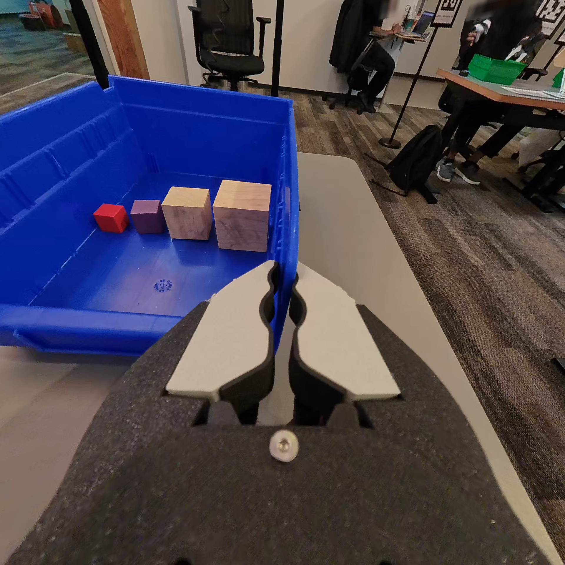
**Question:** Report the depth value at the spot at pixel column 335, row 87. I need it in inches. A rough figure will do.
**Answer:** Around 143in

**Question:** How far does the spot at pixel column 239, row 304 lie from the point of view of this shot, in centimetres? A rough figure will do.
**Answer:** Around 9cm

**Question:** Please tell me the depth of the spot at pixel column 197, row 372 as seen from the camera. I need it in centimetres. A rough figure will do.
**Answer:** Around 7cm

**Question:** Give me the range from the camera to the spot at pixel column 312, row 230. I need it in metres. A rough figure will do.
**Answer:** Around 0.29m

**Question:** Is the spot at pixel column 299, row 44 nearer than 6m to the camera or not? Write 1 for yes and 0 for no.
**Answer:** 1

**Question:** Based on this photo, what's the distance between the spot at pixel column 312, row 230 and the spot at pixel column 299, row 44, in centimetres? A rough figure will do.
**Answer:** Around 431cm

